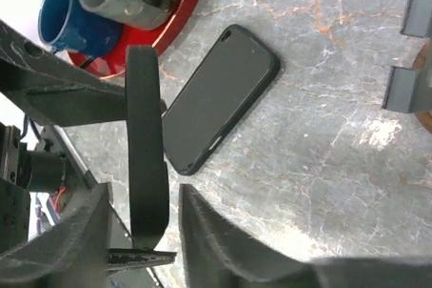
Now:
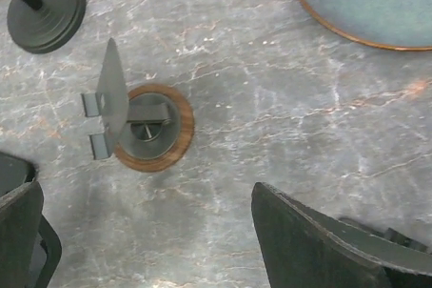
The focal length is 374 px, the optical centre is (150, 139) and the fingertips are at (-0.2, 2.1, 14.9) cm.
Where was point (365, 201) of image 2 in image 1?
out of view
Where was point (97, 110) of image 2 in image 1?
[426, 27]
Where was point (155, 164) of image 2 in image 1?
out of view
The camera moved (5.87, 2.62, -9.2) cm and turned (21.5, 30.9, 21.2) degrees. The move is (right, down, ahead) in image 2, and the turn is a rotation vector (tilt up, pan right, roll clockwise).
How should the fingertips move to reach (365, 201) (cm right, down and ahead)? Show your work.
Match in image 1: out of view, so can't triangulate
Depth: about 30.6 cm
Right of the camera: about 17.9 cm
Down from the camera: about 5.1 cm
Offset = (right, down, depth) - fingertips = (17.9, 5.1, 30.6) - (-0.2, 2.1, 14.9) = (18.1, 3.0, 15.7) cm
Is that point where the fingertips would close? no
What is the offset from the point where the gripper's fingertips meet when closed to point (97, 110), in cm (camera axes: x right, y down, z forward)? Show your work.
Match in image 1: (426, 27)
Lens distortion: small
Corrected for the turn = (426, 27) rotated by (-21.5, -30.9, -21.2) degrees = (160, 139)
Parallax in x = 160 - 97 = 63 px
Pixels from centre = 160 - 150 = 10 px
Depth = (focal length * move right - pixels from centre * move ahead) / parallax = (374 * 5.87 - 10 * (-9.2)) / 63 = (2195.38 - (-92)) / 63 = 2287.38 / 63 = 36.3 cm
Right of the camera = (x - centre x) * depth / focal length = (97 - 150) * 36.3 / 374 = -5.1 cm
Down from the camera = (y - centre y) * depth / focal length = (110 - 139) * 36.3 / 374 = -2.8 cm
Offset = (right, down, depth) - fingertips = (-5.1, -2.8, 36.3) - (-0.2, 2.1, 14.9) = (-4.9, -4.9, 21.4) cm
Is that point where the fingertips would close? no
